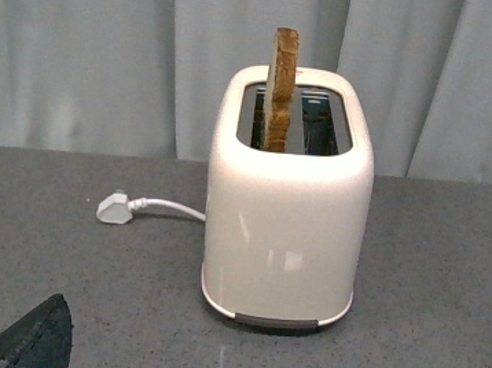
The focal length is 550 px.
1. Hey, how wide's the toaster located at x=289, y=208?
123 mm
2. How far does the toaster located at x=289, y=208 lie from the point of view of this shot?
405 mm
